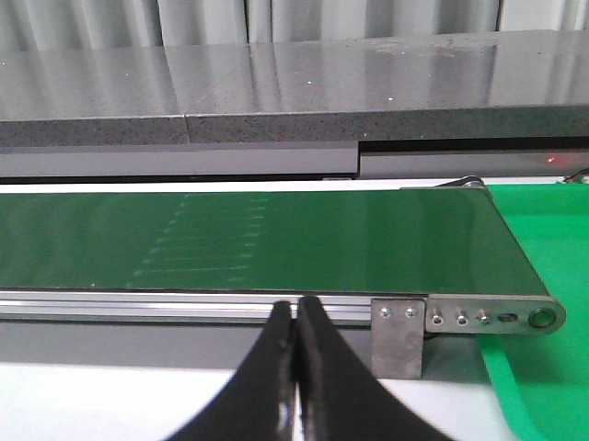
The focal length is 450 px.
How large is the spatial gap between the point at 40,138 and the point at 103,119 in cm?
9.9

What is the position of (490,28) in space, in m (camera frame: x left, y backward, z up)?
(-0.470, -1.078, 0.429)

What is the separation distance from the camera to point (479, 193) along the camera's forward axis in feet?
1.310

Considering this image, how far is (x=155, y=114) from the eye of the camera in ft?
1.935

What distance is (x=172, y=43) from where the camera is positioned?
1.157 m

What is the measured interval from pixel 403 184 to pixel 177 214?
0.313 metres

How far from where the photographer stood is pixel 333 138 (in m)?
0.570

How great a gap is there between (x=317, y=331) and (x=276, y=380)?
0.019 meters

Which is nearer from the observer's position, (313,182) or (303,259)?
(303,259)

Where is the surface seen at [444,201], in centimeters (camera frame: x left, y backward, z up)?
(-13.1, -39.0, 0.7)

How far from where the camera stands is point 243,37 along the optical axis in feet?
3.700

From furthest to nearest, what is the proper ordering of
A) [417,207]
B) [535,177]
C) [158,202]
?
[535,177], [158,202], [417,207]

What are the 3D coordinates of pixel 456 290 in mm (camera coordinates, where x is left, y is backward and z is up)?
(-103, -285, -51)

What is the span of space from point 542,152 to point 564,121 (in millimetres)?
51

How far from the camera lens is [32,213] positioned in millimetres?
414

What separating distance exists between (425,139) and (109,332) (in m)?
0.408

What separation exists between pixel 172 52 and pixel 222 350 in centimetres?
84.5

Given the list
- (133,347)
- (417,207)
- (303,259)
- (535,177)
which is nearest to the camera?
(303,259)

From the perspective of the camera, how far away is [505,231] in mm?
344

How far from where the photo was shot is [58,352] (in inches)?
14.06

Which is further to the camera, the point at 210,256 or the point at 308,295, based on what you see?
the point at 210,256

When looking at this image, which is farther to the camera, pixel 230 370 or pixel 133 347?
pixel 133 347

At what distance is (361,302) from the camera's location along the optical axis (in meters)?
0.292
